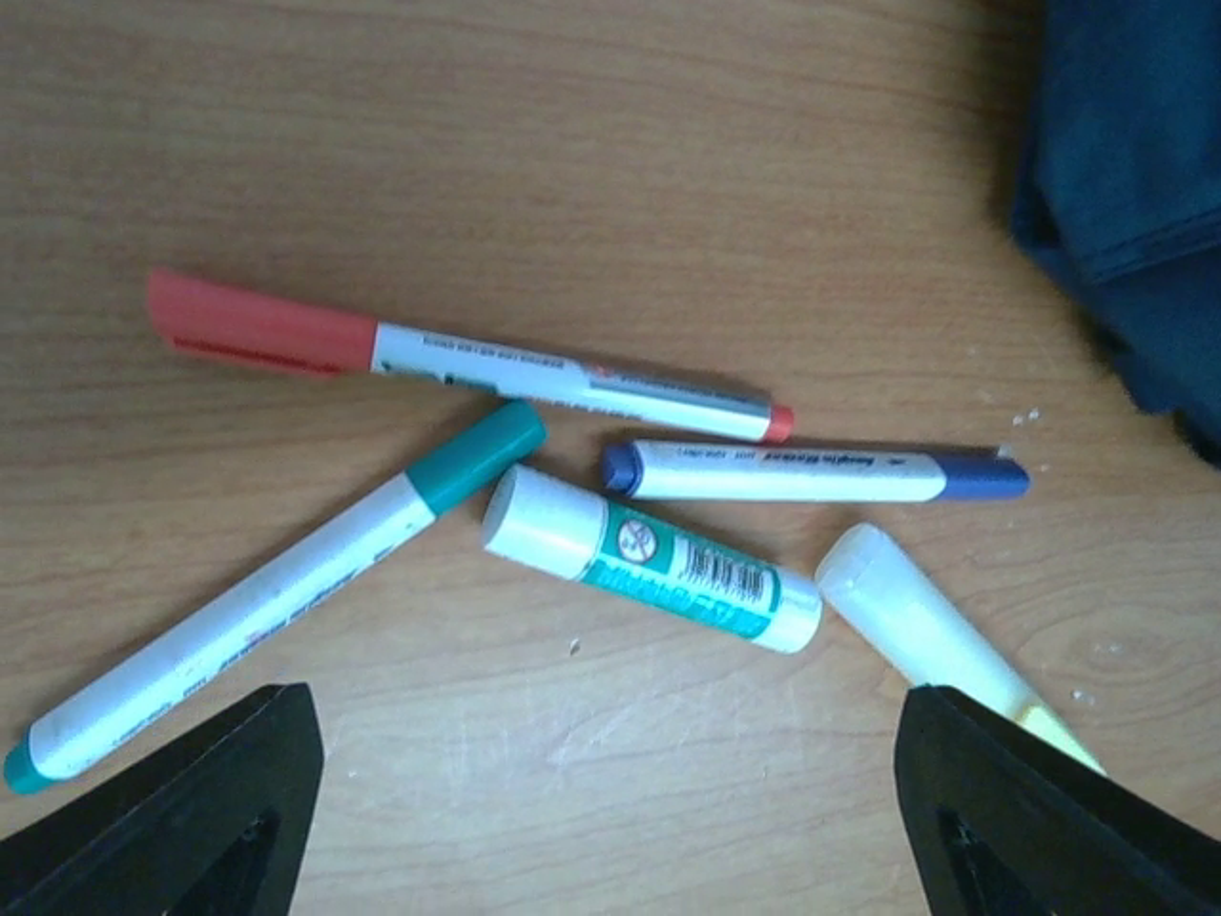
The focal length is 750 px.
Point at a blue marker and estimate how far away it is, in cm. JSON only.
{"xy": [638, 468], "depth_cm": 16.9}
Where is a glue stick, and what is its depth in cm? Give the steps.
Position in the image: (544, 523)
Edge pixels: (640, 600), (669, 523)
Size in the image = √((669 - 640)² + (600 - 523)²) = 82 px
Physical size ≈ 1.8 cm
Distance = focal length · physical size / size in the image = 750 · 1.8 / 82 = 16.5 cm
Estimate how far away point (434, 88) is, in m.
0.158
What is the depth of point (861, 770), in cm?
21.1
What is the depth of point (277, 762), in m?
0.083
